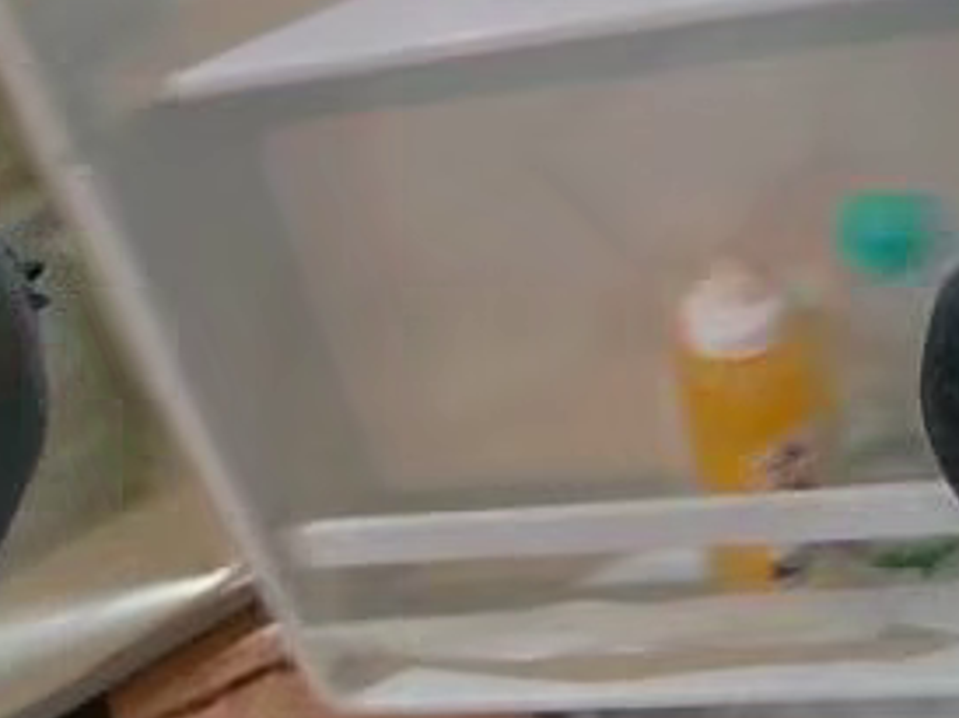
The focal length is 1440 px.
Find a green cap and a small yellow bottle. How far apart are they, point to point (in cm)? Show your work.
Green cap: at (887, 229), depth ≈ 51.2 cm
Small yellow bottle: at (747, 355), depth ≈ 53.9 cm
Difference in the image plane ≈ 6.5 cm
Depth difference = 53.9 − 51.2 = 2.7 cm
Straight-line distance = √(difference in the image plane² + depth difference²) = √(6.5² + 2.7²) = 7.0 cm
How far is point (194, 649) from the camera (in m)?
0.83
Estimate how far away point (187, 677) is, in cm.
82.0
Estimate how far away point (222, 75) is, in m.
0.47
